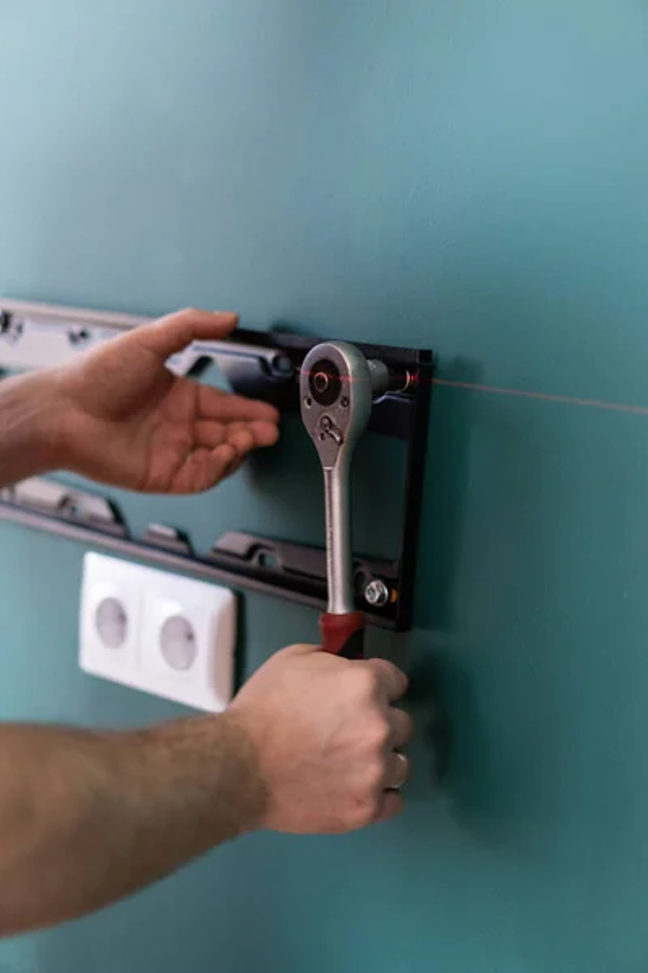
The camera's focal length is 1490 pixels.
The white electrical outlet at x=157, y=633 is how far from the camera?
Roughly 0.973 meters.

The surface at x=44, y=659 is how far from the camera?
Roughly 1.070 meters.

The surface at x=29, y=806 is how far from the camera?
Roughly 0.708 meters.

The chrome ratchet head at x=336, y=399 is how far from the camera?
Roughly 0.795 meters.

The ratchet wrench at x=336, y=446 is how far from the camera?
Roughly 0.805 meters.

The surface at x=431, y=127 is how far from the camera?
Roughly 0.812 meters.

